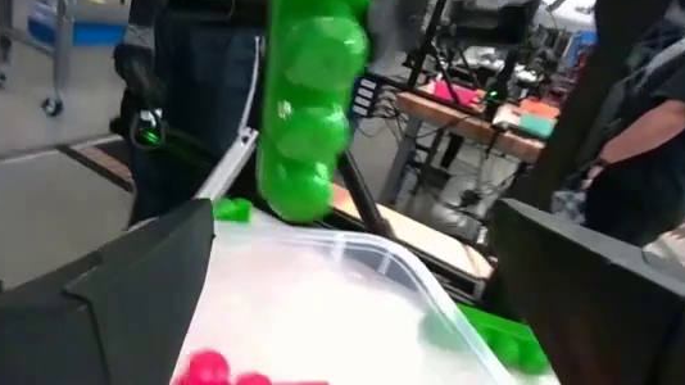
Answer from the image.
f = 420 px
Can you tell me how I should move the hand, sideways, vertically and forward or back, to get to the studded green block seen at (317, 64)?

0.3 in to the left, then 1.5 in up, then 0.9 in forward

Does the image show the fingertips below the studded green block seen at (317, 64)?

yes

